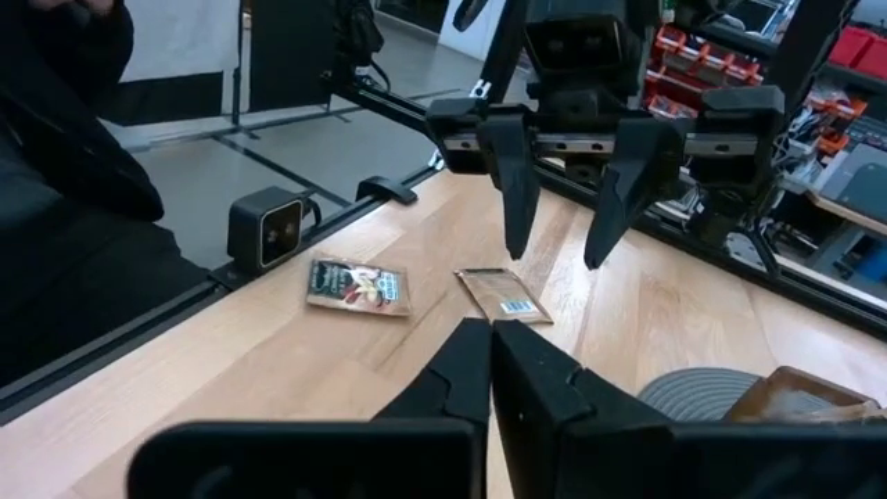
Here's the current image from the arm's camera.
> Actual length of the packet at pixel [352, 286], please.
7.5 cm
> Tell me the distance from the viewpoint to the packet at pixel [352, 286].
33.9 cm
